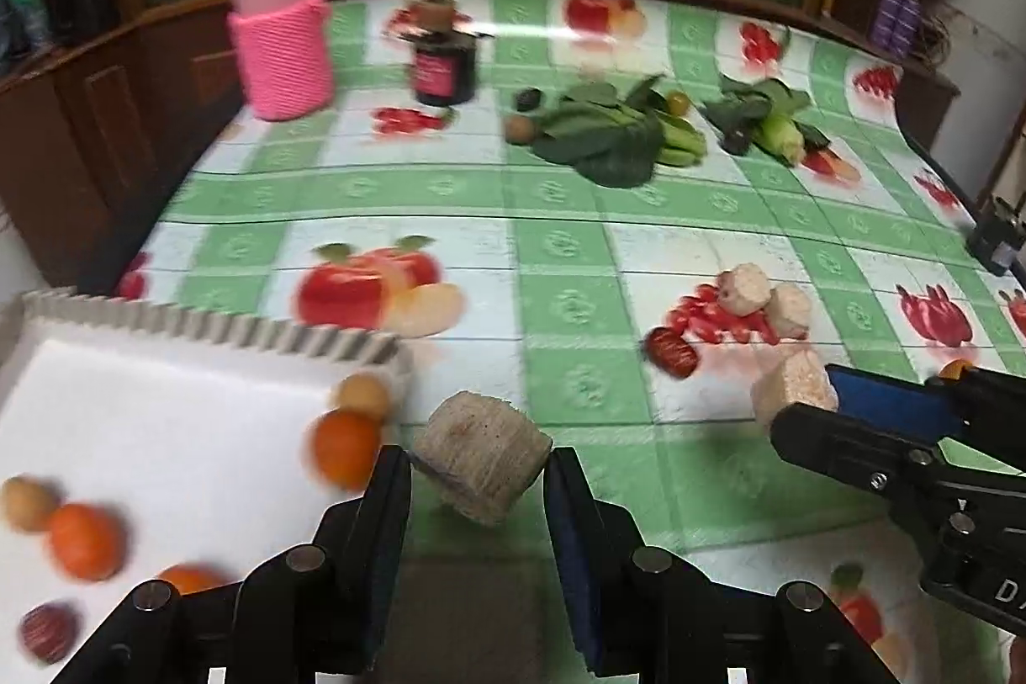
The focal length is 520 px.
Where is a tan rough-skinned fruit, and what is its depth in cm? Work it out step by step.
Pixel: (483, 464)
Endpoints: (430, 415), (526, 492)
Size in the image = sqrt((526 - 430)**2 + (492 - 415)**2) = 123 px
True size ~ 2.8 cm
Distance from the camera = focal length * true size / size in the image = 520 * 2.8 / 123 = 11.8 cm
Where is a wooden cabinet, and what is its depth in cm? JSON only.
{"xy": [61, 128], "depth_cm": 92.6}
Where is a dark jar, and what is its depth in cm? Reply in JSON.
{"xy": [444, 65], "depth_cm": 38.1}
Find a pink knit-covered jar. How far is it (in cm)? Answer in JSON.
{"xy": [280, 35], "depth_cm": 33.5}
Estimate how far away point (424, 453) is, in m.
0.11
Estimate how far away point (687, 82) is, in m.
0.48
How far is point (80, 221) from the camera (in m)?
1.15
